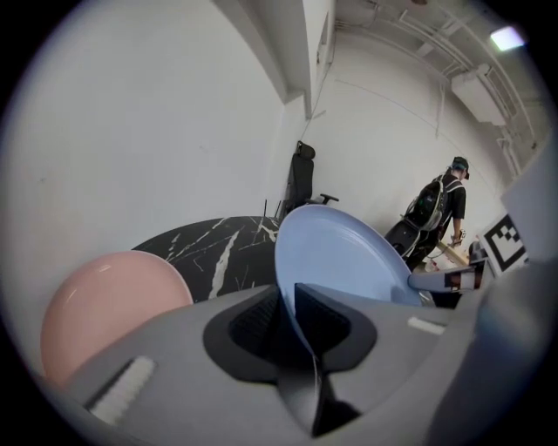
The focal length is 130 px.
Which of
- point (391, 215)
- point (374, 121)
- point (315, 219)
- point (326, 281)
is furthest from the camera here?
point (391, 215)

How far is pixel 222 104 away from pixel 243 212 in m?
0.535

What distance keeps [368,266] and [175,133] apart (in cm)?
45.7

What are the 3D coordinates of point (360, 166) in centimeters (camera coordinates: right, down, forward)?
(98.6, -66.1, 141.6)

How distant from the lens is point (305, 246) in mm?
154

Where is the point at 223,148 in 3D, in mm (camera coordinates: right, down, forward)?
(-197, -244, 392)

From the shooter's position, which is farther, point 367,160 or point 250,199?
point 367,160

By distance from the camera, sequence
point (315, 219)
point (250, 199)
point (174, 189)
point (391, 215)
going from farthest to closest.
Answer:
point (391, 215), point (250, 199), point (174, 189), point (315, 219)

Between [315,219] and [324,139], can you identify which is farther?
[324,139]

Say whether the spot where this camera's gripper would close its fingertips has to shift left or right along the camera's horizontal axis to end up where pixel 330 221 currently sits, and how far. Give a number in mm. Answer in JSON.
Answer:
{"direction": "right", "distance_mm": 65}

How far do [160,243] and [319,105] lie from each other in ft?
6.091

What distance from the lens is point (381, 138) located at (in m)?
1.210

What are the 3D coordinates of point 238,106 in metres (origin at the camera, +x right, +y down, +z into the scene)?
(-0.152, -0.402, 0.364)

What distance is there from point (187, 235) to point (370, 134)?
1.935 m

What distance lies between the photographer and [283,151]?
37.66 inches

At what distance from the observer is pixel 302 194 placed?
4.514ft

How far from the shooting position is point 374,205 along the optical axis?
1.563 meters

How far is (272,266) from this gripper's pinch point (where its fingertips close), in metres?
0.157

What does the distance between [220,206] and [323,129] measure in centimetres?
151.7

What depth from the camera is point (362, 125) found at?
1211 millimetres

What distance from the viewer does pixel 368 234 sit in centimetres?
20.5

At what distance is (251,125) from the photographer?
1.646ft

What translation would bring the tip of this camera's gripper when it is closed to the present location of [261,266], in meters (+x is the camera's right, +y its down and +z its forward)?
(-0.047, 0.040, 0.142)

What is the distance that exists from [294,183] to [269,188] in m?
0.347

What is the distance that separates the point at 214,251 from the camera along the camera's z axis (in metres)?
0.253

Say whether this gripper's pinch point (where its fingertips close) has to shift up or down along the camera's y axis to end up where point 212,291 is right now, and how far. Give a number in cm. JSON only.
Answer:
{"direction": "down", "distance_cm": 6.0}

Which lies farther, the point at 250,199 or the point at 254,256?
the point at 250,199
